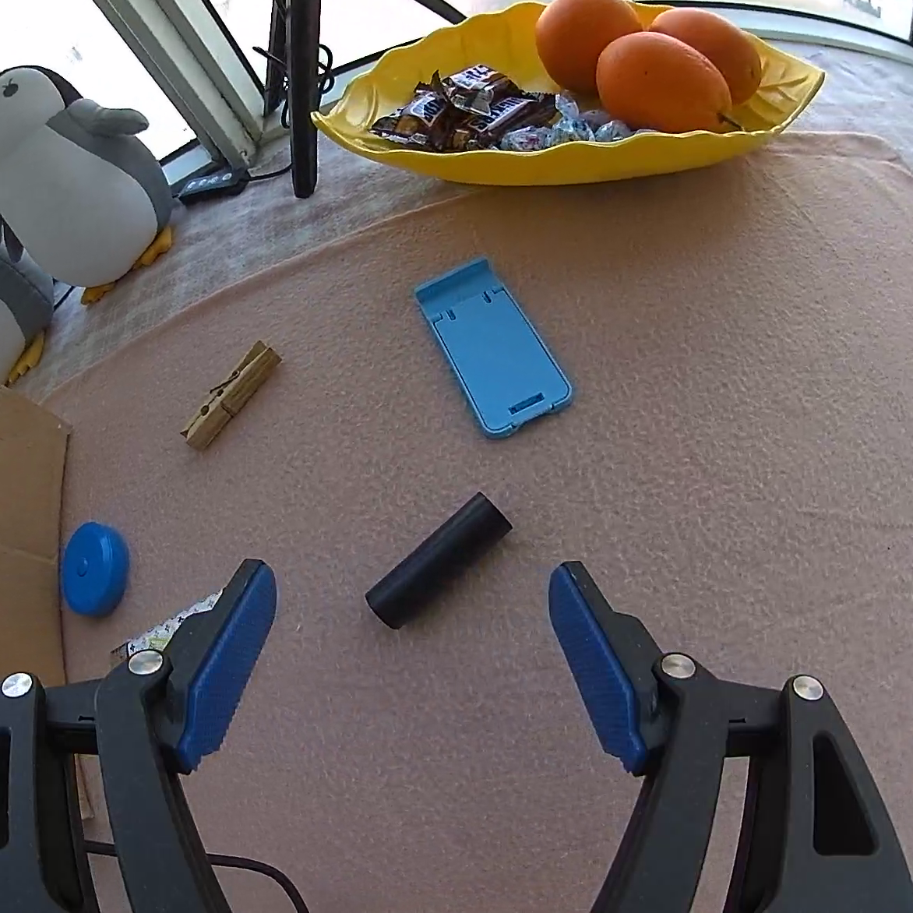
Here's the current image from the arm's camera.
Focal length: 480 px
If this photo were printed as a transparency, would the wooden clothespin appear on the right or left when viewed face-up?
left
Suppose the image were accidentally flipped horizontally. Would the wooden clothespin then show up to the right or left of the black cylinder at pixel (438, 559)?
right
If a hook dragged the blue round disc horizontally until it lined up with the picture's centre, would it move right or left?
right
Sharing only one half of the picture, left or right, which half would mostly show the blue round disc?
left
